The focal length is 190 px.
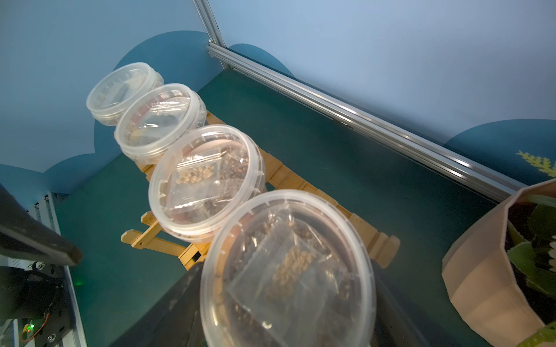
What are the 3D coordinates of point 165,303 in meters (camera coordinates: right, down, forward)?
(-0.039, 0.046, 0.068)

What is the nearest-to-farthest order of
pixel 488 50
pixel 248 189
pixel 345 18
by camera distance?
pixel 248 189 → pixel 488 50 → pixel 345 18

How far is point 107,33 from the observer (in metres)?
0.527

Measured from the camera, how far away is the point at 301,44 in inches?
18.65

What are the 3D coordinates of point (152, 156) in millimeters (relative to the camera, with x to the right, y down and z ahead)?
(-90, -4, 139)

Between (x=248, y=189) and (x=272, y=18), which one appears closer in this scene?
(x=248, y=189)

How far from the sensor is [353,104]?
48.3 centimetres

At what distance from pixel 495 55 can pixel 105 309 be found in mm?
805

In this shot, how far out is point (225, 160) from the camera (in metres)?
0.121

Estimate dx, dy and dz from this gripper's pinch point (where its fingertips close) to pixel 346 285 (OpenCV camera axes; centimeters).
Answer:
(2.7, -0.4, -1.6)

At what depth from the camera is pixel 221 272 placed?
8.4 centimetres

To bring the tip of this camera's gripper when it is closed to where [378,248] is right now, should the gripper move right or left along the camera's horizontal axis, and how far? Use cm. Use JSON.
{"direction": "right", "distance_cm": 7.0}

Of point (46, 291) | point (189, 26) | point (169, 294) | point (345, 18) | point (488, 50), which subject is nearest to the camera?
point (169, 294)

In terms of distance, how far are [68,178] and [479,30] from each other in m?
1.039

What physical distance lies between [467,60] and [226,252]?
1.290ft

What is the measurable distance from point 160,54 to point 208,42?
17.4 cm

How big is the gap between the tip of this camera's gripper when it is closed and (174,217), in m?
0.063

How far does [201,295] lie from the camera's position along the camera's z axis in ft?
0.260

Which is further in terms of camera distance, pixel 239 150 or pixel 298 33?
pixel 298 33

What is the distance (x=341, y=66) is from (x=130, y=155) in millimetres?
431

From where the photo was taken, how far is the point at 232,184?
112 millimetres

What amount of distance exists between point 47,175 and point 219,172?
0.828 meters

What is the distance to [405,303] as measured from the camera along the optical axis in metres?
0.066

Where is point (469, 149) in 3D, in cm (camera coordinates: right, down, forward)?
(35.4, -2.3, 36.1)

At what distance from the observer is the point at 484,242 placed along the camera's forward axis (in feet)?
0.773

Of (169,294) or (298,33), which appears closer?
(169,294)

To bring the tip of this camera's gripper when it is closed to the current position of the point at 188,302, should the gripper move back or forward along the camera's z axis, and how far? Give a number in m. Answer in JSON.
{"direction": "back", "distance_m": 0.019}
